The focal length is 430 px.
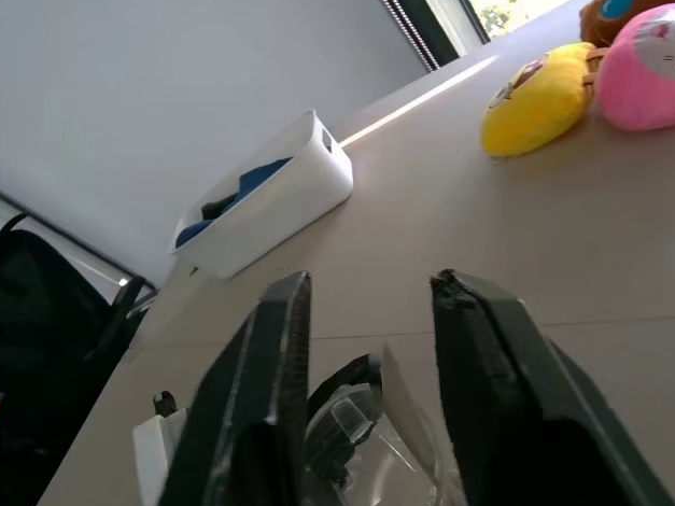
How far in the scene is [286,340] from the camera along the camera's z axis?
2.70 inches

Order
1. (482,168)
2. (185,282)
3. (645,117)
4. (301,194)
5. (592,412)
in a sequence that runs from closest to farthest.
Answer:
(592,412) → (645,117) → (482,168) → (301,194) → (185,282)

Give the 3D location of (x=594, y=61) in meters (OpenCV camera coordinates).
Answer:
(0.177, -0.131, 0.292)

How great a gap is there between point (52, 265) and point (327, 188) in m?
0.992

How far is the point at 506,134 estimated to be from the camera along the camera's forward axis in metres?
0.313

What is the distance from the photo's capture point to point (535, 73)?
29.8cm

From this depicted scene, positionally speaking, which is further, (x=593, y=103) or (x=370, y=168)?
(x=370, y=168)

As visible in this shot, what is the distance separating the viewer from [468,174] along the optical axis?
0.349 meters

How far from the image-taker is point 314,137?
444 millimetres

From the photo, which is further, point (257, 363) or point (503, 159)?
point (503, 159)

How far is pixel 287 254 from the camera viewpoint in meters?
0.489

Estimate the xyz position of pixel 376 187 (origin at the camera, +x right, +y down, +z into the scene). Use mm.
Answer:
(40, -69, 450)

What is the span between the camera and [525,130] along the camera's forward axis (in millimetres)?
304

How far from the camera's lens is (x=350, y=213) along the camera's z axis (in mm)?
451

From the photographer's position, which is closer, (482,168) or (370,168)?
(482,168)

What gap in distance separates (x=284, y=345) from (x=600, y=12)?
1.316 ft

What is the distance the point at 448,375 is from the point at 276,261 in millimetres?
423

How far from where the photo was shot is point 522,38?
464 mm

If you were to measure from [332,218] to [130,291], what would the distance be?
84.9cm

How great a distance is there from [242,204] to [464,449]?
0.424m

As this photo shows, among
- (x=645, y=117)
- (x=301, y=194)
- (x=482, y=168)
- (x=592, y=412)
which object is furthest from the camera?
(x=301, y=194)

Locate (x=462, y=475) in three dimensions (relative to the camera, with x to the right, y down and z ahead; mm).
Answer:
(23, 41, 78)

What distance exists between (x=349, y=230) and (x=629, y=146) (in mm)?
241
